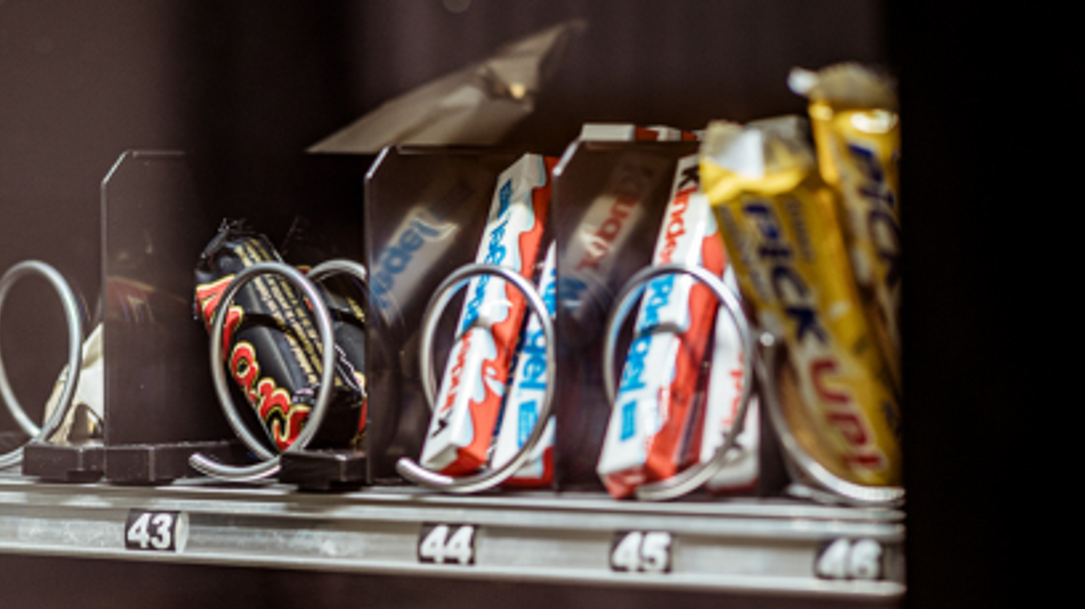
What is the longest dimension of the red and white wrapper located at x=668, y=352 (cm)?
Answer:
11.0 cm.
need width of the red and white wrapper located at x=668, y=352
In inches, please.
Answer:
1.0 in.
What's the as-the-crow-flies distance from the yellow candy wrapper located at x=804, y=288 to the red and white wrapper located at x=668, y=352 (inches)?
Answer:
2.1 in.
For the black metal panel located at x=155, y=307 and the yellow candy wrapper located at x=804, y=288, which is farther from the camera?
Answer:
The black metal panel.
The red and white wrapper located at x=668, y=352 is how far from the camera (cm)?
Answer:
63.1 cm.
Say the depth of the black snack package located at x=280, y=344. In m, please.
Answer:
0.735 m.
